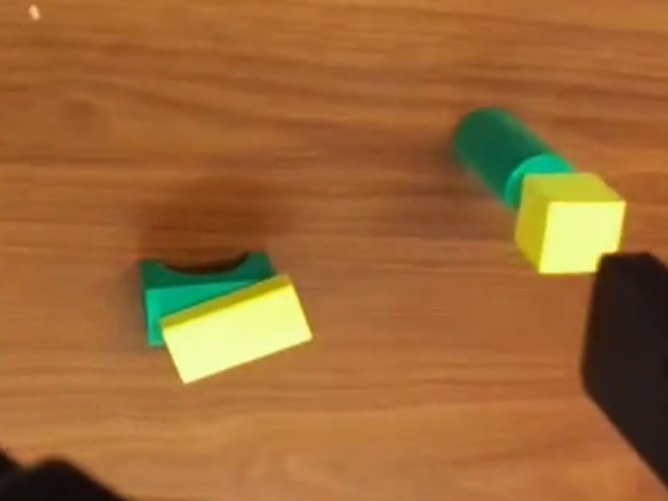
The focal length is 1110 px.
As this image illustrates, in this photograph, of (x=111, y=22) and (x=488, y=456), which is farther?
(x=488, y=456)

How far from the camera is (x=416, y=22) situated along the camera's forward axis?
0.500 m

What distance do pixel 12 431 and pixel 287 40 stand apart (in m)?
0.236

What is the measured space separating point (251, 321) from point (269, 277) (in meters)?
0.024

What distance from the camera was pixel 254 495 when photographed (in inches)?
23.17

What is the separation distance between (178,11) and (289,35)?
5.0cm

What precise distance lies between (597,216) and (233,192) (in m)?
0.156

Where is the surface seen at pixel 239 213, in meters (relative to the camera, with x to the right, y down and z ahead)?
(-0.044, -0.017, 0.518)

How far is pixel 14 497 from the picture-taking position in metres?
0.091

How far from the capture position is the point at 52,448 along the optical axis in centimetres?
55.3

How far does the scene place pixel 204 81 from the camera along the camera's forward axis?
0.488m

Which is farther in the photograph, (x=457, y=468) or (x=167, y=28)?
(x=457, y=468)

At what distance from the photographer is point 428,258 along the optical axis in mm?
548

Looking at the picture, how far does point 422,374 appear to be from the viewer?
1.888 feet

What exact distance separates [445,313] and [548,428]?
0.089 meters

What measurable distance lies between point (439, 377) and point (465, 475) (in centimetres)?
6.2

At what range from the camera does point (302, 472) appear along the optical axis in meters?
0.588

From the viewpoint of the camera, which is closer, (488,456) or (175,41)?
(175,41)

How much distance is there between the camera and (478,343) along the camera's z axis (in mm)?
574

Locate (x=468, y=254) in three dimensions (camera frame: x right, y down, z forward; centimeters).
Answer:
(6.1, 0.1, 55.2)

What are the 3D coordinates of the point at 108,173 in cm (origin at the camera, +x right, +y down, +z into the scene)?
(-10.1, -3.4, 49.6)
